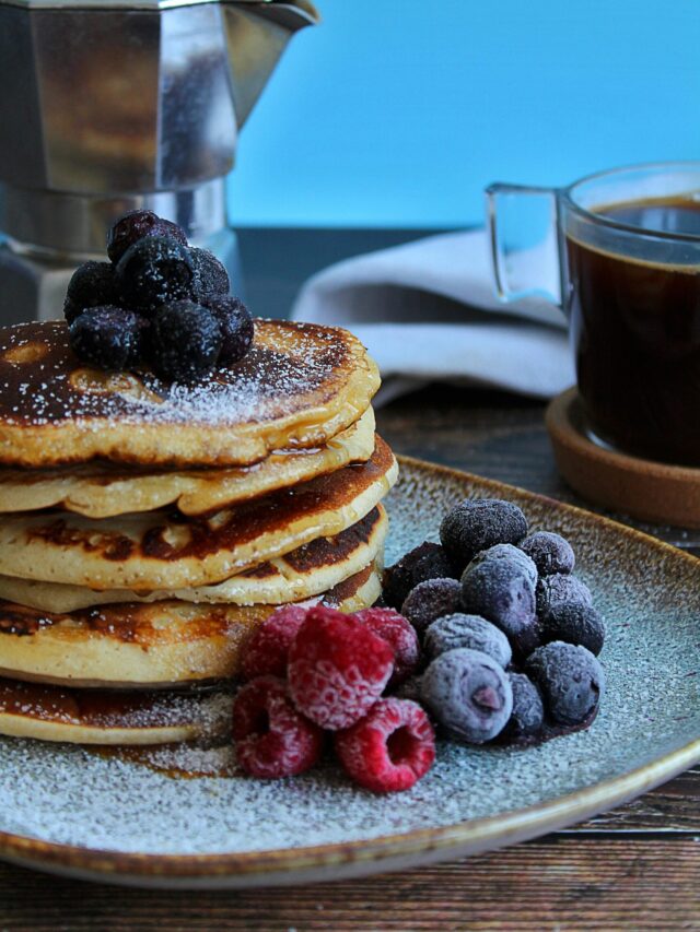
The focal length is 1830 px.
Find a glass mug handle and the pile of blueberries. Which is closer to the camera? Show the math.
Glass mug handle: pixel (525, 242), depth ≈ 59.6 cm
Pile of blueberries: pixel (501, 628), depth ≈ 38.7 cm
Depths: 38.7 < 59.6
Closer: pile of blueberries
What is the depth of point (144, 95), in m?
0.543
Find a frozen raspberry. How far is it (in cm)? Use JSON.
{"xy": [337, 668], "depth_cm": 35.3}
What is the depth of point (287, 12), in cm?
54.8
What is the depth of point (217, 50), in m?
0.557
